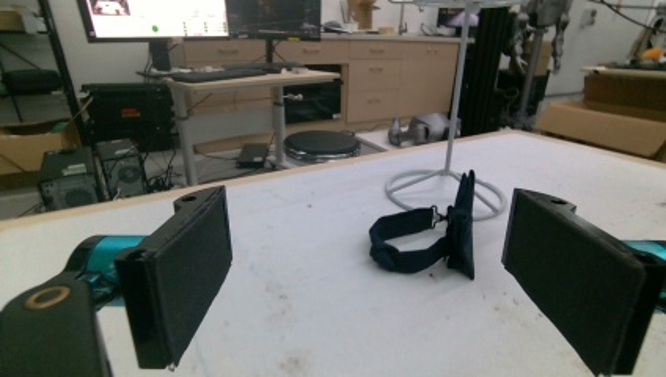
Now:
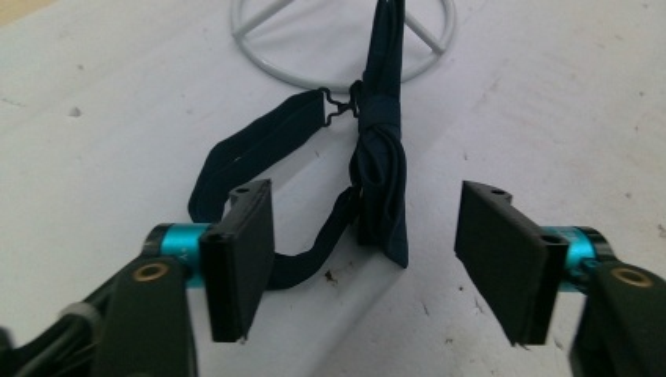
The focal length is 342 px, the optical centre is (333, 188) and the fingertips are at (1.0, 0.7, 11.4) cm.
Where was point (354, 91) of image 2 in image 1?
[449, 210]
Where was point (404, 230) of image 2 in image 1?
[472, 262]
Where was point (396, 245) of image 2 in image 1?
[468, 265]
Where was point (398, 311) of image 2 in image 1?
[468, 293]
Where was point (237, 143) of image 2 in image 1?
[390, 218]
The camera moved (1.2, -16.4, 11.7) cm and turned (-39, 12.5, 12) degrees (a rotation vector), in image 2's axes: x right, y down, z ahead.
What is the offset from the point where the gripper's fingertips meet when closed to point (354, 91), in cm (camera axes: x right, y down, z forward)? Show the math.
Match in image 1: (449, 210)
Lens distortion: small
With the camera's turn undone = (449, 210) rotated by (39, -12.5, -12) degrees = (360, -71)
Disparity in y = -71 − 91 = -162 px
Pixels from centre = -71 − 188 = -259 px
Depth = (focal length × move down − pixels from centre × move ahead) ÷ disparity = (342 × (-16.4) − (-259) × 11.7) ÷ (-162) = (-5608.8 − (-3030.3)) ÷ (-162) = -2578.5 ÷ (-162) = 15.9 cm
Right of the camera = (x − centre x) × depth ÷ focal length = (354 − 333) × 15.9 ÷ 342 = 1.0 cm
Down from the camera = (y − centre y) × depth ÷ focal length = (91 − 188) × 15.9 ÷ 342 = -4.5 cm
Offset = (right, down, depth) − fingertips = (1.0, -4.5, 15.9) − (1.0, 0.7, 11.4) = (0.0, -5.2, 4.5) cm
Would closing now pinch that exact spot? no
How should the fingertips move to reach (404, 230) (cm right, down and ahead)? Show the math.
Match in image 1: (472, 262)
Lens distortion: small
With the camera's turn undone = (472, 262) rotated by (39, -12.5, -12) degrees = (386, -7)
Disparity in y = -7 − 230 = -237 px
Pixels from centre = -7 − 188 = -195 px
Depth = (focal length × move down − pixels from centre × move ahead) ÷ disparity = (342 × (-16.4) − (-195) × 11.7) ÷ (-237) = (-5608.8 − (-2281.5)) ÷ (-237) = -3327.3 ÷ (-237) = 14.0 cm
Right of the camera = (x − centre x) × depth ÷ focal length = (404 − 333) × 14.0 ÷ 342 = 2.9 cm
Down from the camera = (y − centre y) × depth ÷ focal length = (230 − 188) × 14.0 ÷ 342 = 1.7 cm
Offset = (right, down, depth) − fingertips = (2.9, 1.7, 14.0) − (1.0, 0.7, 11.4) = (1.9, 1.0, 2.6) cm
Would closing now pinch that exact spot? no
